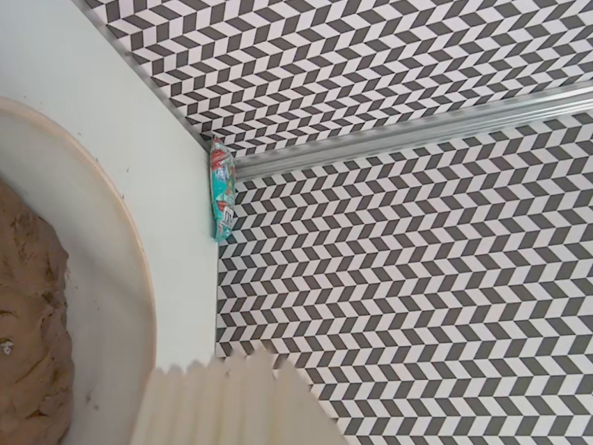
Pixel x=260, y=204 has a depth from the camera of 88.5 centimeters.
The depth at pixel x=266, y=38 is 63.7 centimeters.
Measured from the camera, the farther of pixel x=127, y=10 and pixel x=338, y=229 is pixel x=338, y=229.
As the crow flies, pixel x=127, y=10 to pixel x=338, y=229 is 47.0 centimeters.
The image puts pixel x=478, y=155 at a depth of 81.6 centimeters.
